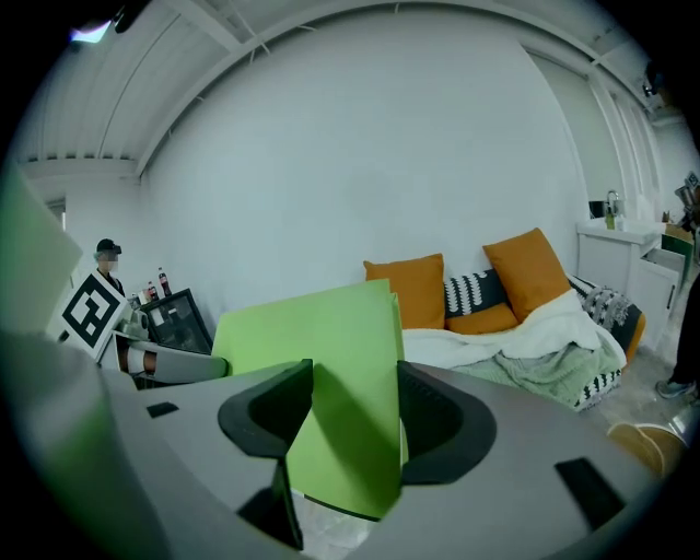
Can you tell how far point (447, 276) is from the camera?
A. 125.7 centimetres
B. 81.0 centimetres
B
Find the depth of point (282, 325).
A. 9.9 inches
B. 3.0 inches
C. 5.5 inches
C
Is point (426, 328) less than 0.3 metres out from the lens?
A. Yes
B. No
B
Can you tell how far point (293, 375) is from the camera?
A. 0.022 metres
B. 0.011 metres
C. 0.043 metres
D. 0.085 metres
D
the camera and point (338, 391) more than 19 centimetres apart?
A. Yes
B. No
B
